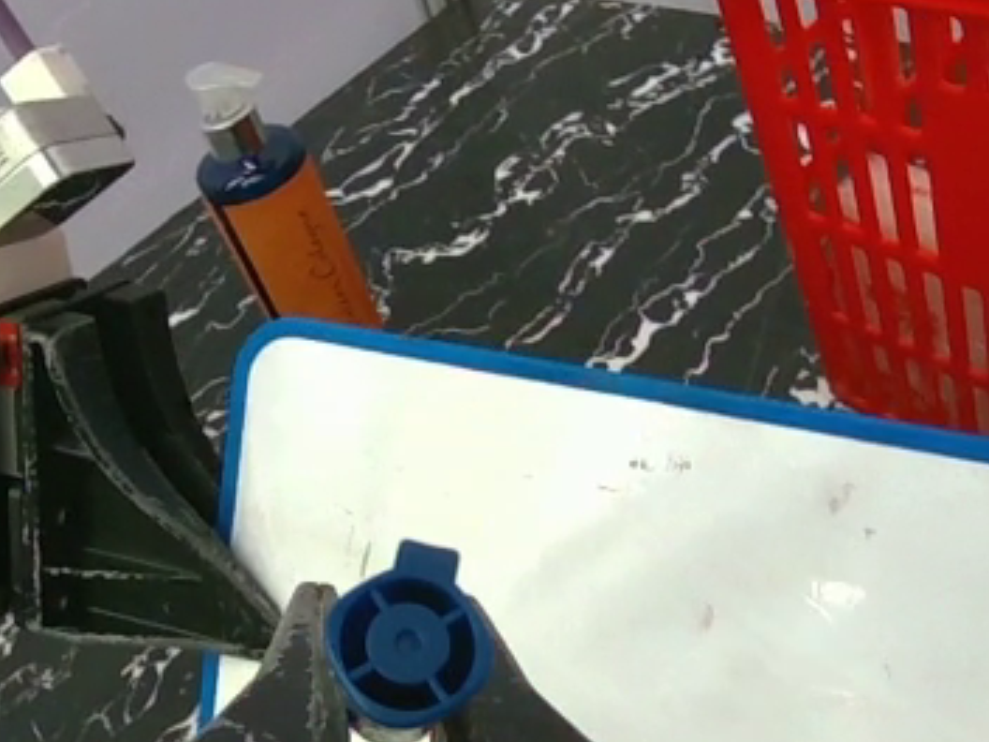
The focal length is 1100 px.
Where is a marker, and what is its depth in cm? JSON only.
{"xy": [405, 642], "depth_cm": 9.7}
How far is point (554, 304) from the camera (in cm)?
59.6
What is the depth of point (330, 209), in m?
0.547
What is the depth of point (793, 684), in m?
0.275
